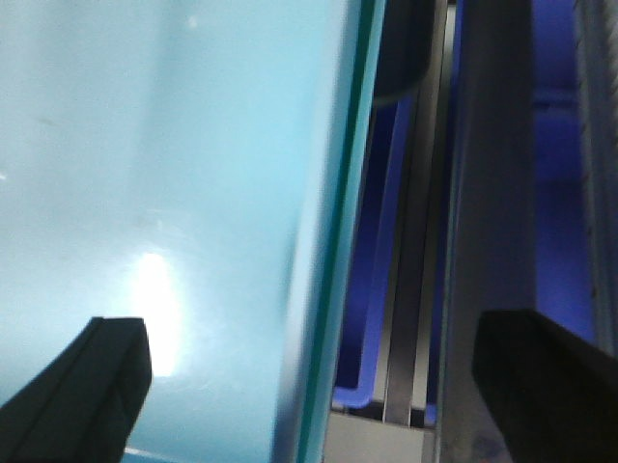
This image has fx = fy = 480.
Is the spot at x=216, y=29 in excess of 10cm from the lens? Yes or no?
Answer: Yes
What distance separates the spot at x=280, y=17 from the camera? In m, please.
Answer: 0.211m
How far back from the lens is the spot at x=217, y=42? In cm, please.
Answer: 21.5cm
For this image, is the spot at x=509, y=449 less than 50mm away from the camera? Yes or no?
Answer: No
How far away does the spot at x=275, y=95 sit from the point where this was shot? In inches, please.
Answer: 8.2in
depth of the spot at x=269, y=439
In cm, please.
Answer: 17.2cm
